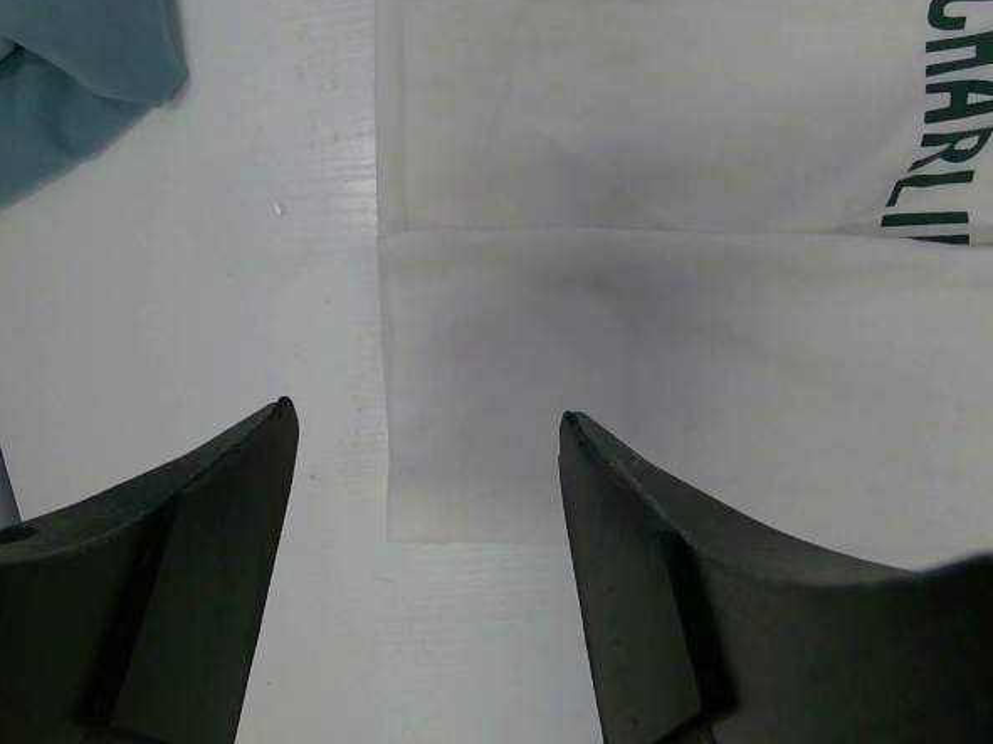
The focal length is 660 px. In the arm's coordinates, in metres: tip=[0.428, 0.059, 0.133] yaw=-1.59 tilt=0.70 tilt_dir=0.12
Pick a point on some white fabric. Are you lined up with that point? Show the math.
White fabric: pixel (745, 84)
Spot straight below the gripper: (474, 335)
Error right in the picture ≈ 0.095 m
Error up in the picture ≈ 0.094 m
Picture right, in the arm's axes = (cos(yaw), sin(yaw)) = (cos(-1.59), sin(-1.59)) = (-0.019, -1.000)
Picture up, in the arm's axes = (-sin(yaw), cos(yaw)) = (1.000, -0.019)
Move = error right · picture right + error up · picture up = 0.095 · (-0.019, -1.000) + 0.094 · (1.000, -0.019) = (0.092, -0.097) m
Target = tip + move = (0.428, 0.059) + (0.092, -0.097) = (0.520, -0.038) m
Length of the move = √(0.092² + (-0.097)²) = 0.134 m
Lined up (within 0.02 m)? 0.134 ≥ 0.02, so no
